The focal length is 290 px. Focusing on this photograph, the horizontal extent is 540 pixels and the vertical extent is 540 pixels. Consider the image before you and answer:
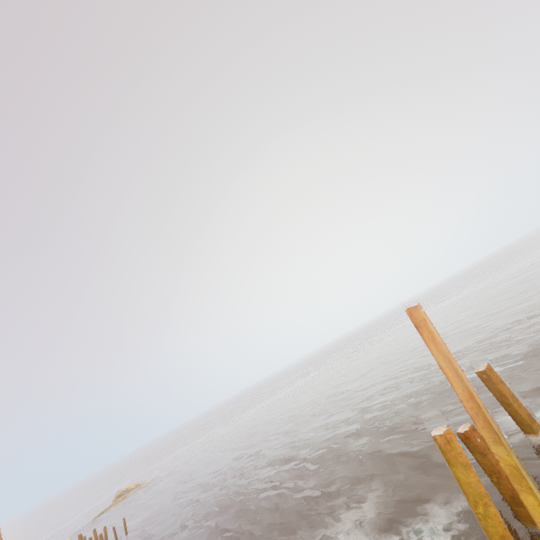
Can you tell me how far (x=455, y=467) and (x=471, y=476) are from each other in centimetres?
29

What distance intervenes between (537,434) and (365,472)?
8.19 m

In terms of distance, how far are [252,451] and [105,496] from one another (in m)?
58.0

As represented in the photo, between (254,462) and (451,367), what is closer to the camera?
(451,367)

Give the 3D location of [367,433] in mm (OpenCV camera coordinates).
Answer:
(6377, 10839, 18984)

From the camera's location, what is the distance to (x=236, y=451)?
118 feet

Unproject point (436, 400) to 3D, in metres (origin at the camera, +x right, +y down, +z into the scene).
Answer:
(10.44, 8.26, 18.14)

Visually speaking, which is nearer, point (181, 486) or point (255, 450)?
point (255, 450)

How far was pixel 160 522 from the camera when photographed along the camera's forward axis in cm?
2406

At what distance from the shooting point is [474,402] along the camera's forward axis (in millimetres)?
6119

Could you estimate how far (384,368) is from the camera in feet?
123

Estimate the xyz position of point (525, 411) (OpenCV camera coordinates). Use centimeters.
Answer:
(782, 439, 892)

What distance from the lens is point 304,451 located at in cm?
2210

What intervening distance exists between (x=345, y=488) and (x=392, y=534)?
15.3 feet

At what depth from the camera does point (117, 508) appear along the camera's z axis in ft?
126

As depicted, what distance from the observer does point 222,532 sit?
16.0 metres

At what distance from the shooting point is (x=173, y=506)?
2645 cm

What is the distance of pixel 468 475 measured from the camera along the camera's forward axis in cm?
563

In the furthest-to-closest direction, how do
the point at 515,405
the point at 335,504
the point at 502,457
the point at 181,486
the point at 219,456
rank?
the point at 219,456
the point at 181,486
the point at 335,504
the point at 515,405
the point at 502,457

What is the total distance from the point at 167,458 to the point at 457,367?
8773 cm

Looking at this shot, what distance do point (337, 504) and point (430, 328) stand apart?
435 inches

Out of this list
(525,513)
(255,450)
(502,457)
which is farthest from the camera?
(255,450)

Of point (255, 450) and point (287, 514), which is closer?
point (287, 514)
